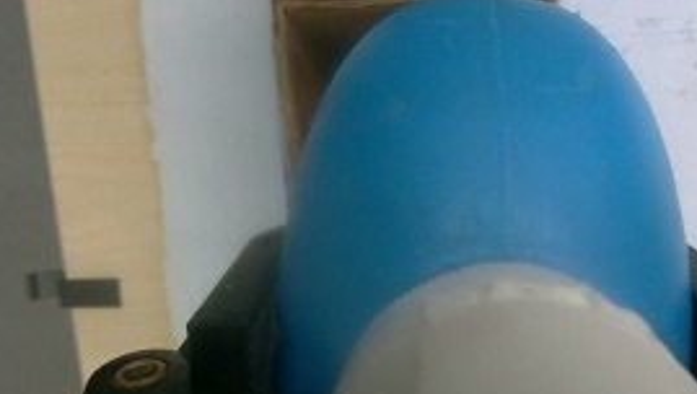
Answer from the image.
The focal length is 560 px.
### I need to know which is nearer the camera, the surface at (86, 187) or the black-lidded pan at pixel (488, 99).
I can't tell, because I don't see any black-lidded pan.

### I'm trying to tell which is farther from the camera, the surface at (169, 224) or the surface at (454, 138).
The surface at (169, 224)

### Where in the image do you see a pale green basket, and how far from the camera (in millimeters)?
I can't find the pale green basket in this picture.

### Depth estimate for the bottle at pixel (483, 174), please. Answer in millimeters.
72 mm

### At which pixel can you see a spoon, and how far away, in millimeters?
I don't see any spoon in this image.

